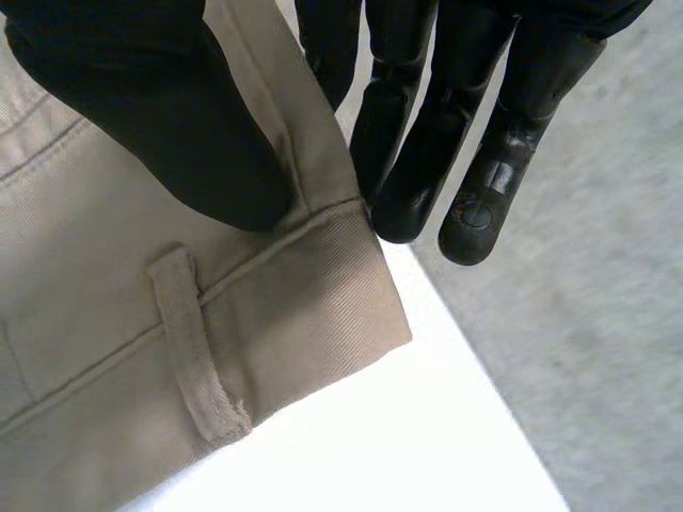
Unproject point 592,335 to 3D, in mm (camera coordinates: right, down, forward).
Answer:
(371, 121, 607)

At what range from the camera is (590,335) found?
1.995 ft

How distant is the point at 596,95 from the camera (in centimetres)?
56.7

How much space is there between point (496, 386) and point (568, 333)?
14.5cm

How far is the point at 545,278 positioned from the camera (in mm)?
630

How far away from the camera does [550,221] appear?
61.7 centimetres

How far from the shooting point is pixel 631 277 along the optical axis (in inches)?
22.55

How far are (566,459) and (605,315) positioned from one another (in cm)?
24.0

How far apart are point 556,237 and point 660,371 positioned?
225 millimetres

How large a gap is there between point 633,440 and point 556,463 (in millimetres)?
118

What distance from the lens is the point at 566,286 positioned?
617mm

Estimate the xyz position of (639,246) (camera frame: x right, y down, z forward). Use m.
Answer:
(0.409, -0.008, 0.563)

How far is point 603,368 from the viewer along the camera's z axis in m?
0.605

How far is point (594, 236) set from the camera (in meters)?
0.589

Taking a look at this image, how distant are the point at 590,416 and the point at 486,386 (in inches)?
5.96

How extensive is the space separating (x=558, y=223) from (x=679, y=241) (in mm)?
143

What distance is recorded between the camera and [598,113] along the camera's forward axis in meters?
0.568

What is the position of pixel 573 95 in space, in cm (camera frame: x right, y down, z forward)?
(32.8, -21.8, 57.9)
